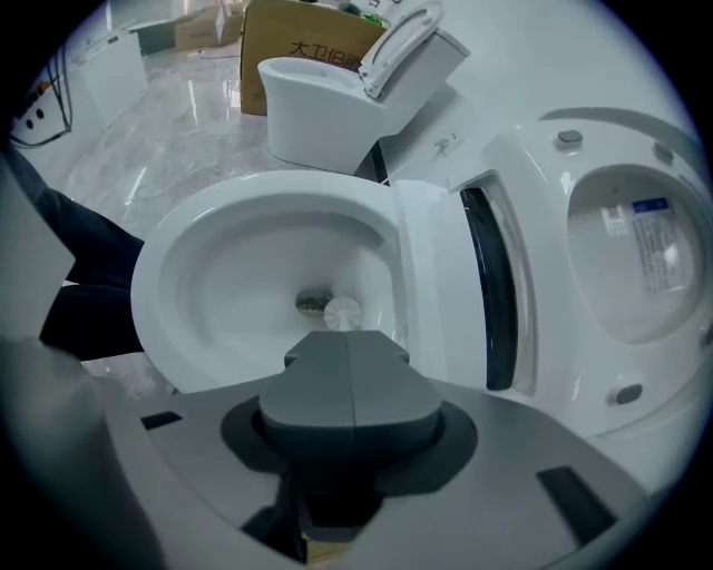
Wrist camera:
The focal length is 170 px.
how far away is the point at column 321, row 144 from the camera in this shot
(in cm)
57.3 centimeters.
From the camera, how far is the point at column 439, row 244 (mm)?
233 millimeters.
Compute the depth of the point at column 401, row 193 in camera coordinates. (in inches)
10.5 inches.
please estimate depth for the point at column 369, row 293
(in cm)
38.0 centimeters.
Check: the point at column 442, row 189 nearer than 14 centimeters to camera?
No.
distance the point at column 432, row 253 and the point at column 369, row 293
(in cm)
17.6 centimeters.
